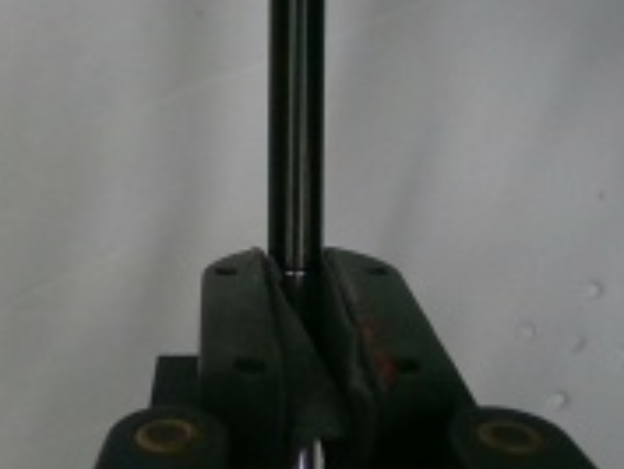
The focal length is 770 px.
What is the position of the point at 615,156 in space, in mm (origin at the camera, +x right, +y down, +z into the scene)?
(57, -14, 153)

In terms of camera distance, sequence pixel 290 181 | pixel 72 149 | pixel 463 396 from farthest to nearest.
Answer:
1. pixel 72 149
2. pixel 290 181
3. pixel 463 396

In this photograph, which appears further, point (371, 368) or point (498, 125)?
point (498, 125)

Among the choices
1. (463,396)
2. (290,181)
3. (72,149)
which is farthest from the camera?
(72,149)

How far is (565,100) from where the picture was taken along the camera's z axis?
5.98 inches

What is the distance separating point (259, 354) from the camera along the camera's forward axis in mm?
82

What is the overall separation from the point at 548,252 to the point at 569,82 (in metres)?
0.032

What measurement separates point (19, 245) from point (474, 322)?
9.1 cm

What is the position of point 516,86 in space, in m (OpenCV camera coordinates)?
(0.038, -0.028, 0.151)

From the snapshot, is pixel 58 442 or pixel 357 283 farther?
pixel 58 442

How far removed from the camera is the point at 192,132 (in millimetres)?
147

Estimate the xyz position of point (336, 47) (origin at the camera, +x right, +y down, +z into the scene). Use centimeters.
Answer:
(0.4, -3.5, 14.8)

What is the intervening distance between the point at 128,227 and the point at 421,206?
0.187ft

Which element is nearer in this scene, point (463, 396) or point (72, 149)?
point (463, 396)

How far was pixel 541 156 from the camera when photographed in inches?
6.01

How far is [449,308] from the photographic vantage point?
15.4 centimetres

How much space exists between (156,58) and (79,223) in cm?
3.5

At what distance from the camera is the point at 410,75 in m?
0.150

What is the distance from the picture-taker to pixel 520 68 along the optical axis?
15.1 centimetres

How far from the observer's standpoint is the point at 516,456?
0.237ft

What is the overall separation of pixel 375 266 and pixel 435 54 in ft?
0.193

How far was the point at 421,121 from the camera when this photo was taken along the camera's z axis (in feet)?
0.493
